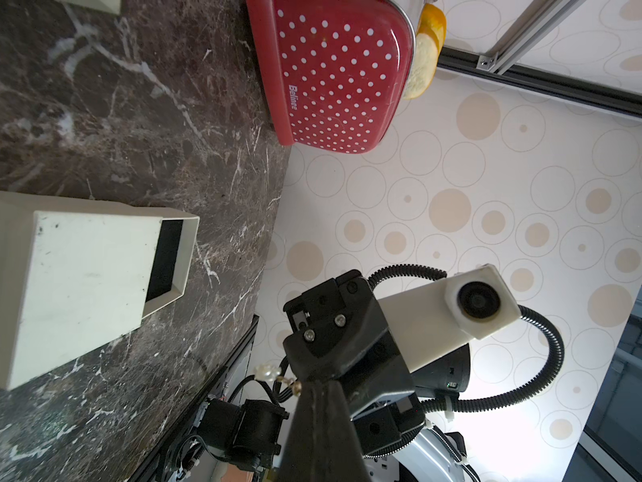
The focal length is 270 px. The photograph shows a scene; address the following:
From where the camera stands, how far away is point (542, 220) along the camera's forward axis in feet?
2.267

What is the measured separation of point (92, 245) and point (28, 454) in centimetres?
15.2

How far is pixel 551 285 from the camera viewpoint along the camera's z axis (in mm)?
705

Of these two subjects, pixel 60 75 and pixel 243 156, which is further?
pixel 243 156

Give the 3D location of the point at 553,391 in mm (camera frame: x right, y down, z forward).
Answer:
(625, 379, 730)

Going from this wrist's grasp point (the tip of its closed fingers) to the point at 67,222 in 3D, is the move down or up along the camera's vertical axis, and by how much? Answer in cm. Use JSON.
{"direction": "up", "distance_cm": 5.8}

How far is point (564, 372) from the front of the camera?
0.722 m

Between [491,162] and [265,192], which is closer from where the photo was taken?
[265,192]

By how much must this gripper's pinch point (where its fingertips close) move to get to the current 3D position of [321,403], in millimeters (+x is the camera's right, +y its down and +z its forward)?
(1, -5, -14)

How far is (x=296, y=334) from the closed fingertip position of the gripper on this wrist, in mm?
77

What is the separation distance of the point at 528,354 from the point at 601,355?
0.580ft

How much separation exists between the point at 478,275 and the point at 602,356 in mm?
879

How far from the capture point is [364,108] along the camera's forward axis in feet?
1.206

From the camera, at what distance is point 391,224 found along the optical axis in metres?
0.724

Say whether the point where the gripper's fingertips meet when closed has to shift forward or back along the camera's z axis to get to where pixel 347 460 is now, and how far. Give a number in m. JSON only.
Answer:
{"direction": "back", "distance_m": 0.035}

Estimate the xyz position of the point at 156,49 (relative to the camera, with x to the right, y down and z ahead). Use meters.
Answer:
(-0.120, -0.131, 0.195)

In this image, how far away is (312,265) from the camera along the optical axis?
756mm

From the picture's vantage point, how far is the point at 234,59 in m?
0.305

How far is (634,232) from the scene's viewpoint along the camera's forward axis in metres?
0.673

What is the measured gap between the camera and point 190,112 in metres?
0.251

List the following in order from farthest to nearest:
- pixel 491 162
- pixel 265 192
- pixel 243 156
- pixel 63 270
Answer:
pixel 491 162
pixel 265 192
pixel 243 156
pixel 63 270

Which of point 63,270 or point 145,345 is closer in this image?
point 63,270

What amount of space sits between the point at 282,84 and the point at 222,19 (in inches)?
4.26

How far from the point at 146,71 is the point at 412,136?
63.6 centimetres

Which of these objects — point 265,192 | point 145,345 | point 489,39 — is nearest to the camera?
point 145,345

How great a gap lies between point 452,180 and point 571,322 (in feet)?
1.536

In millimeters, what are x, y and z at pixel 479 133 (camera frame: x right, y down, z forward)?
(400, -253, 684)
